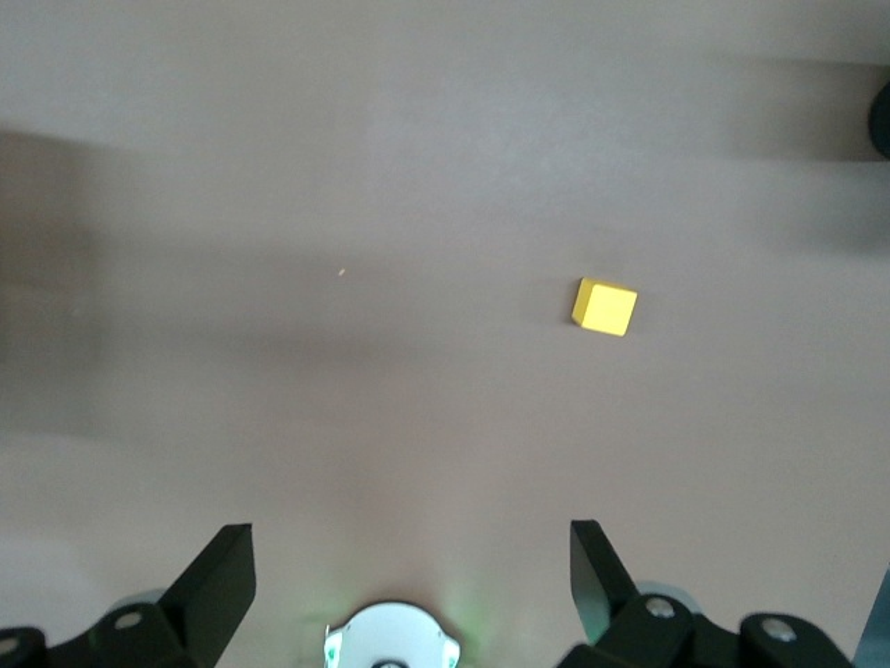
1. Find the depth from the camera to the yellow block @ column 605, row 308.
Depth: 58.3 centimeters.
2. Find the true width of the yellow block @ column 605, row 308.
About 6.5 centimeters across.
